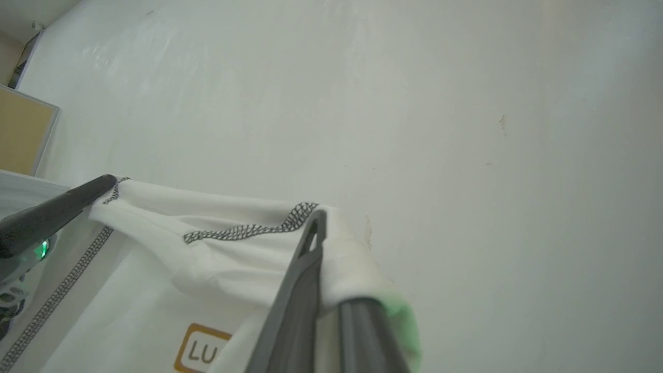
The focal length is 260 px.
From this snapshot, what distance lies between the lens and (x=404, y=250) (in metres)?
0.438

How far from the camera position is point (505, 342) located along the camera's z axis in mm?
380

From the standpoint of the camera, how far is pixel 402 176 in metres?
0.465
